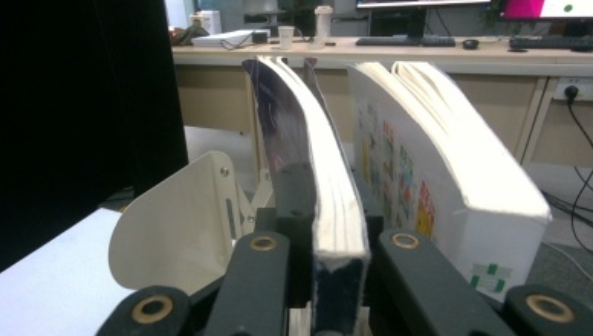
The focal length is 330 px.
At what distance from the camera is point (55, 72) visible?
46.11 inches

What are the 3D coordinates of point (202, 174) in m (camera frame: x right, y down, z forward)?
(-0.092, 0.007, 0.322)

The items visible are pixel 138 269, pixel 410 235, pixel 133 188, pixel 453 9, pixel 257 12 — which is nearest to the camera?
pixel 410 235

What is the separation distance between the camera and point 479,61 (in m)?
1.246

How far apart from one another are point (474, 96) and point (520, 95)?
0.502 feet

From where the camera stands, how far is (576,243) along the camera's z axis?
1411 millimetres

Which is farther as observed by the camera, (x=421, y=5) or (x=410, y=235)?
(x=421, y=5)

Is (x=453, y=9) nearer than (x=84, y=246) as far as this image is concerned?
No

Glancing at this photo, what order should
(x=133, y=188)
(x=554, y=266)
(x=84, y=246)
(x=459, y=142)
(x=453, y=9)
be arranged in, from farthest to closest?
(x=453, y=9) → (x=133, y=188) → (x=554, y=266) → (x=84, y=246) → (x=459, y=142)

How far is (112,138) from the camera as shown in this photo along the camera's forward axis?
4.727 feet

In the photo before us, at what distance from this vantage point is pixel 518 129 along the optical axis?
1.332 metres

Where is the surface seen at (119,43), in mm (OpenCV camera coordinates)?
(-694, -490, 1274)

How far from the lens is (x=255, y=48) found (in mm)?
1602

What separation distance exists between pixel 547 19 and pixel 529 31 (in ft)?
0.451

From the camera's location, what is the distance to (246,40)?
5.728ft

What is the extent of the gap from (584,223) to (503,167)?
190.7 centimetres

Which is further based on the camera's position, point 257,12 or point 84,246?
point 257,12

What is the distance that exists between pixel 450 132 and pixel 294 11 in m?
4.962

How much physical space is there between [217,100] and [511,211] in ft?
5.651

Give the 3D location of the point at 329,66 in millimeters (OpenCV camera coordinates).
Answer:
(140, -437, 1431)

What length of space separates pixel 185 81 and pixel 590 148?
177.2 centimetres

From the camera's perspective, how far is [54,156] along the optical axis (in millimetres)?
1223

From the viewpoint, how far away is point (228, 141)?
2.558m
